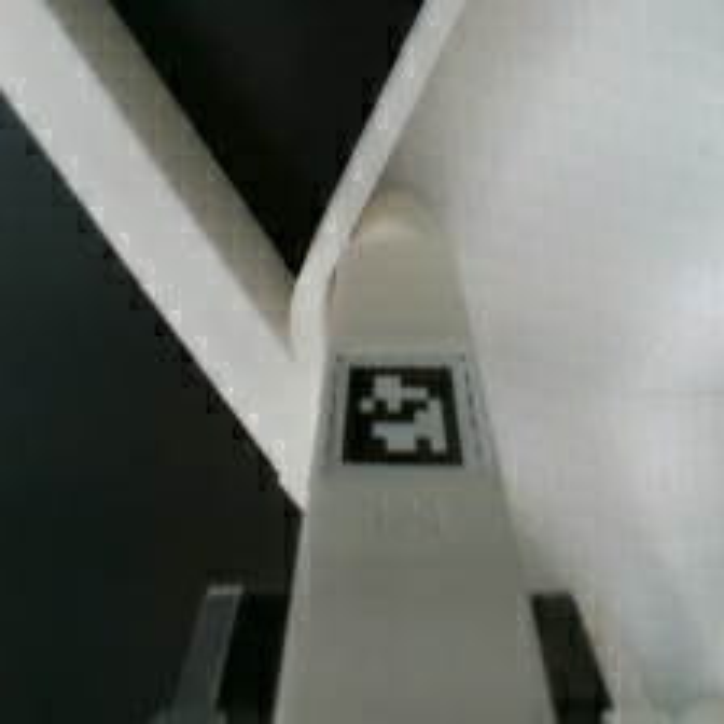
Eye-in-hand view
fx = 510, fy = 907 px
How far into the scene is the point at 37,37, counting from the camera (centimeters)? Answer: 14.0 cm, roughly.
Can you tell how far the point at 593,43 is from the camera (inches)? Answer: Depth: 6.1 in.
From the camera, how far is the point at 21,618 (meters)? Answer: Approximately 0.226 m.
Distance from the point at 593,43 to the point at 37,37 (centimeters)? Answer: About 15.9 cm, straight-line.
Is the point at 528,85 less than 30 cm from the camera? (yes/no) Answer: Yes
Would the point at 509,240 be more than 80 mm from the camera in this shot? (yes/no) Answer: Yes
